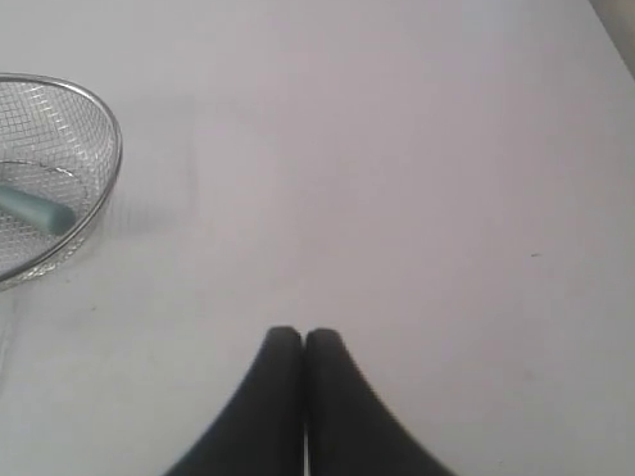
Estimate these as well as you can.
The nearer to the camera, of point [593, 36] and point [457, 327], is point [457, 327].
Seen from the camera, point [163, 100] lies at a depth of 57 cm.
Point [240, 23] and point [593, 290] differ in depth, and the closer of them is point [593, 290].
